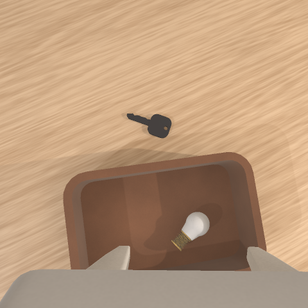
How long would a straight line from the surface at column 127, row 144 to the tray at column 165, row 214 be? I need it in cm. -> Straight line: 7.8 cm.
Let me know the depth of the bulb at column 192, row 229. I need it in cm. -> Its depth is about 29.3 cm.
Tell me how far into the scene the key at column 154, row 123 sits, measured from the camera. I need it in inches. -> 12.6 in.
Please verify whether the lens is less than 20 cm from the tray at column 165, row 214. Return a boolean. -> false
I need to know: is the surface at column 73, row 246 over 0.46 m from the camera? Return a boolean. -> false
